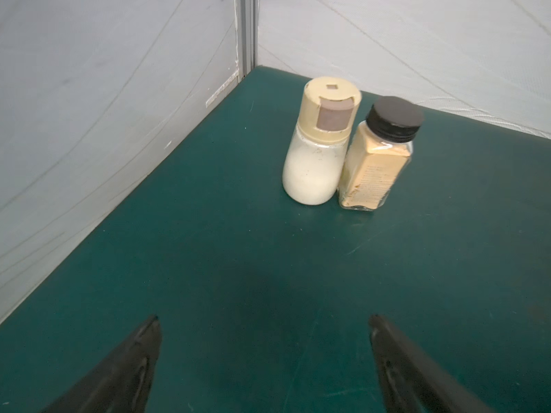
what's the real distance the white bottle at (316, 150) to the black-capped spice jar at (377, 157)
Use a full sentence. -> distance from the white bottle at (316, 150) to the black-capped spice jar at (377, 157) is roughly 5.3 centimetres
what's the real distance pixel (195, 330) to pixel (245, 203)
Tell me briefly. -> distance from pixel (195, 330) to pixel (245, 203) is roughly 12.7 centimetres
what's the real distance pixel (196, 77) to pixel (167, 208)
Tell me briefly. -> distance from pixel (196, 77) to pixel (167, 208) is roughly 22.7 centimetres
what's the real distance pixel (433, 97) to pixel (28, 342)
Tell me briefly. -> distance from pixel (433, 97) to pixel (28, 342) is roughly 58.8 centimetres
